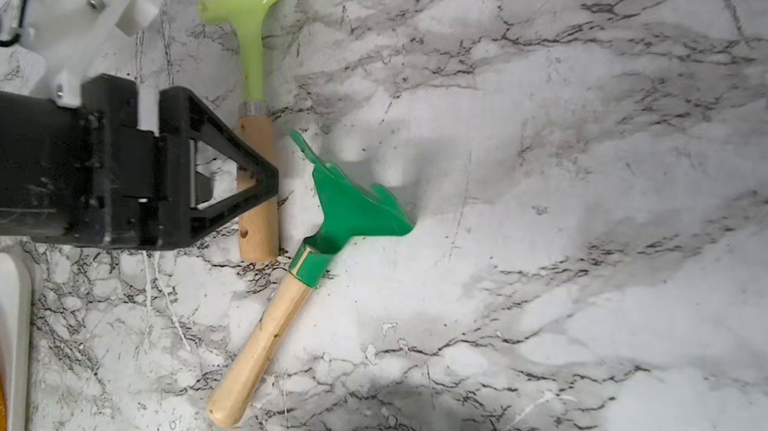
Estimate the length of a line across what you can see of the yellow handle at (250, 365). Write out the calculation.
Real size ≈ 9.0 cm
Edges: (215, 423), (302, 283)
Size in pixels = sqrt((302 - 215)^2 + (423 - 283)^2) = 165 px
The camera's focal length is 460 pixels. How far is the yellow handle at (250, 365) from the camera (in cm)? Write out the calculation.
Distance = focal length * real size / size in pixels = 460 * 9.0 / 165 = 25.1 cm
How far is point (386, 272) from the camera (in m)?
0.248
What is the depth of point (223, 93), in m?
0.325
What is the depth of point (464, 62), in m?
0.244
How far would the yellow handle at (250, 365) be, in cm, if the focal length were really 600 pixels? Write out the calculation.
Distance = focal length * real size / size in pixels = 600 * 9.0 / 165 = 32.7 cm
